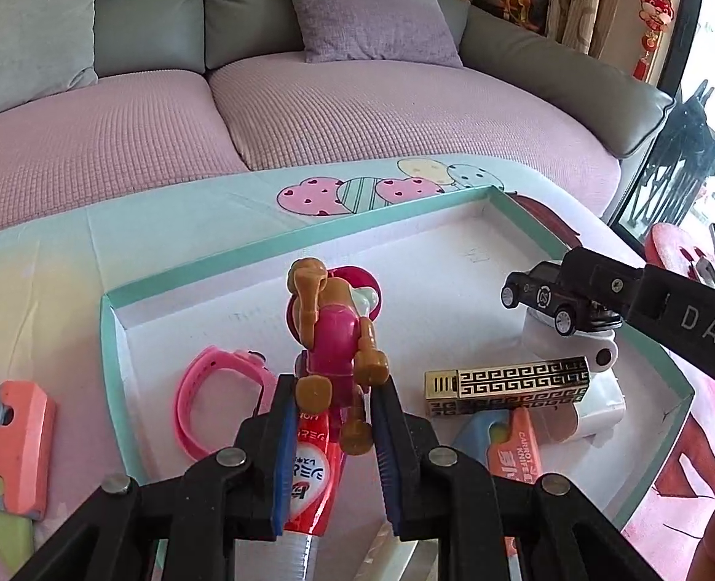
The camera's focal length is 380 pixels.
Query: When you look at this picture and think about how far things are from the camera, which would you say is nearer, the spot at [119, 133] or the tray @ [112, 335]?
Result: the tray @ [112, 335]
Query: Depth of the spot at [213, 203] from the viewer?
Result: about 272 mm
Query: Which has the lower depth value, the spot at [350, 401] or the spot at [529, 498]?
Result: the spot at [529, 498]
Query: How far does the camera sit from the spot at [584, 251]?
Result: about 140 mm
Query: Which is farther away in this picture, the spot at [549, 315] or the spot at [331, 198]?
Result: the spot at [331, 198]
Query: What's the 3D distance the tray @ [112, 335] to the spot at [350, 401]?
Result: about 123 mm
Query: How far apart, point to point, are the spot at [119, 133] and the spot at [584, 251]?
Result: about 478 mm
